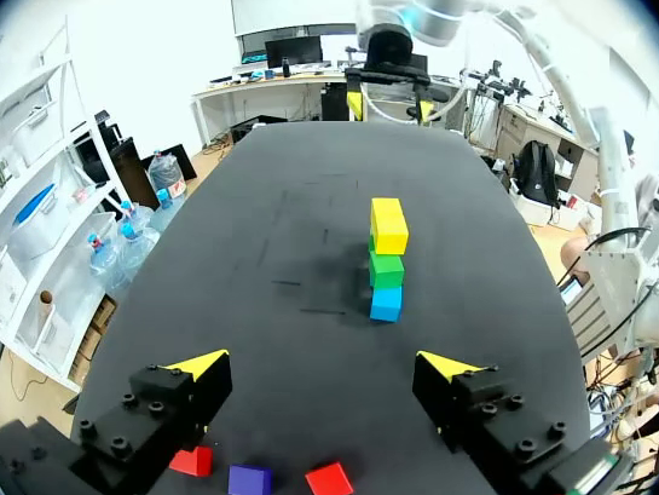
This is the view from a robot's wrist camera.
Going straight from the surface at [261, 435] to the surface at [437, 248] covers 32 cm.
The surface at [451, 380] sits 7 cm from the camera.
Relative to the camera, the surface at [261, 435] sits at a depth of 18 cm.
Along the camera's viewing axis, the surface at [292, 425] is 19 cm out.
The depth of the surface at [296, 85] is 271 cm.
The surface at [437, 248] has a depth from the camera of 35 cm.
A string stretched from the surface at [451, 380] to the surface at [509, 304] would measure 29 cm.
